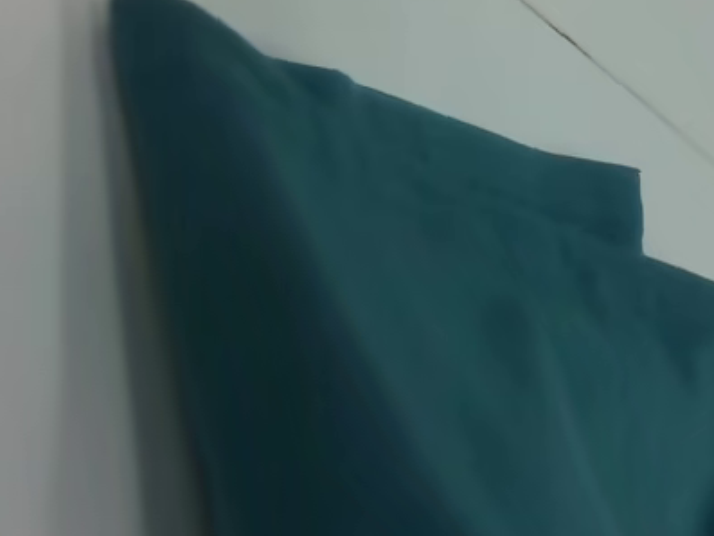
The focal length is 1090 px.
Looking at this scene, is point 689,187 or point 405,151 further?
point 689,187

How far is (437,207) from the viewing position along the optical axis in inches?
11.46

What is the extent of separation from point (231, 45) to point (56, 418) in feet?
0.286

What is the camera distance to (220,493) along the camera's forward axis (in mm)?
202

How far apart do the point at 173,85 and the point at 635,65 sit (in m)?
0.294

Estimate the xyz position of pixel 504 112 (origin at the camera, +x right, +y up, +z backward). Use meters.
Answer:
(0.047, 0.050, -0.357)

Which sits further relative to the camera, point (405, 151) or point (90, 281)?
point (405, 151)

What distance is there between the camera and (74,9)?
220mm

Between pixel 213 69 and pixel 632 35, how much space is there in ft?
0.975

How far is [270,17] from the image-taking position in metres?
0.273

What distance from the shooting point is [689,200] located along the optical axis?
1.524ft

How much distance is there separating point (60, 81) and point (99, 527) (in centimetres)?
8.5

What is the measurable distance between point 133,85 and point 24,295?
5.3 centimetres

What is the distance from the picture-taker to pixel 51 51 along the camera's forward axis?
0.694 ft

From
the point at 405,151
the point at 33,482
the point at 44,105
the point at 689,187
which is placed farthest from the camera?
the point at 689,187

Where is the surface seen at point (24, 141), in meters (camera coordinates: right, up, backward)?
(-0.060, 0.023, -0.199)

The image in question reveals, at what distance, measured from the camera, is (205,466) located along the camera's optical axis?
0.205 metres

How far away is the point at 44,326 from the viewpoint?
0.188 m

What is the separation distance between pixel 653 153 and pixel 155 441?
305 millimetres

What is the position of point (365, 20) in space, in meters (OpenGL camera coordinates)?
(0.002, 0.068, -0.308)

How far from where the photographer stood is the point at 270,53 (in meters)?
0.267

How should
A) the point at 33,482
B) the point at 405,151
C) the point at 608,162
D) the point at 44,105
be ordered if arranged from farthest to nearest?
1. the point at 608,162
2. the point at 405,151
3. the point at 44,105
4. the point at 33,482
